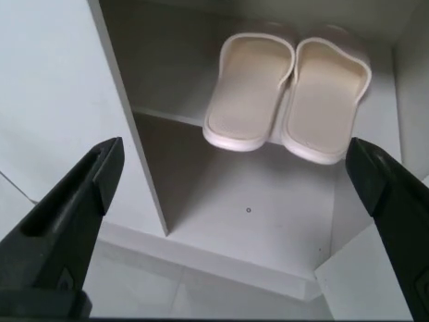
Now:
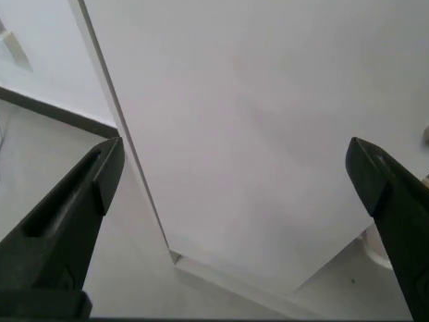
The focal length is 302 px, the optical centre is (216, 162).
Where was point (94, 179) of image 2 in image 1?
on the gripper
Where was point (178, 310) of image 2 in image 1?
hidden
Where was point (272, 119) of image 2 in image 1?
out of view
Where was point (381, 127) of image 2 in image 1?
out of view
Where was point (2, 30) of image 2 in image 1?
out of view
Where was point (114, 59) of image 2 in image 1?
out of view
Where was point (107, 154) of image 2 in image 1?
on the gripper
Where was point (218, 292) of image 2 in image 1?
[113, 254]
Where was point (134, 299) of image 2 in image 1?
hidden
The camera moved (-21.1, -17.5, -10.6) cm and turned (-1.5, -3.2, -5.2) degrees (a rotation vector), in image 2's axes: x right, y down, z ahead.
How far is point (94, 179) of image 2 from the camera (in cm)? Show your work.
Same point in image 1: it moves with the camera, so can't triangulate
Depth by eye ≈ 9.9 cm
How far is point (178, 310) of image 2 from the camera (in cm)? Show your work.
Same point in image 1: hidden, so can't triangulate
Depth by eye ≈ 75.6 cm
